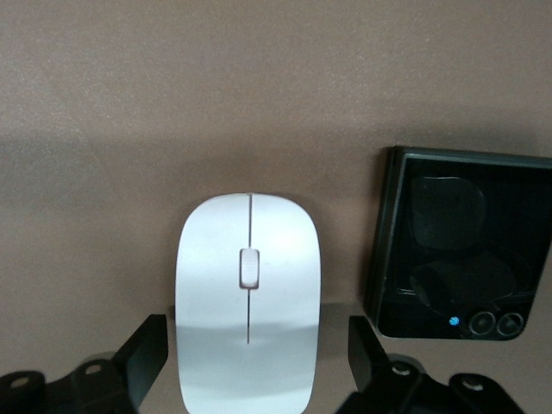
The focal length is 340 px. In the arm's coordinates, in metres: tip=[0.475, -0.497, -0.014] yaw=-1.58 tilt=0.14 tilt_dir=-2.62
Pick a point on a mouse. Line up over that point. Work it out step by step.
Mouse: pixel (247, 297)
Spot straight below the gripper: (257, 337)
Error right in the picture ≈ -0.003 m
Error up in the picture ≈ 0.036 m
Picture right, in the arm's axes = (cos(yaw), sin(yaw)) = (cos(-1.58), sin(-1.58)) = (-0.009, -1.000)
Picture up, in the arm's axes = (-sin(yaw), cos(yaw)) = (1.000, -0.009)
Move = error right · picture right + error up · picture up = -0.003 · (-0.009, -1.000) + 0.036 · (1.000, -0.009) = (0.036, 0.003) m
Goal = tip + move = (0.475, -0.497) + (0.036, 0.003) = (0.511, -0.494) m
Distance to move = √(0.036² + 0.003²) = 0.036 m
Already lined up (within 0.02 m)? 0.036 ≥ 0.02, so no
